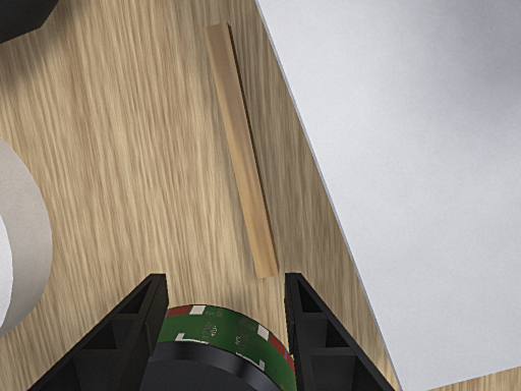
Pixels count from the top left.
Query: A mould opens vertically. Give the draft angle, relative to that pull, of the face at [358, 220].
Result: Around 90 deg.
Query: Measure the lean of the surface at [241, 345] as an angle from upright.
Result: Around 0 deg.
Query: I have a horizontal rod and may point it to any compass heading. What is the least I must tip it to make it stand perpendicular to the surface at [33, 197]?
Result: Around 0 deg.
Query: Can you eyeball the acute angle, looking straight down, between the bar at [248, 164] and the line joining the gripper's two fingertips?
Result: Around 79 deg.
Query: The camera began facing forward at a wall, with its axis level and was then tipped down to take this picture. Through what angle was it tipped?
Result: Around 76 deg.
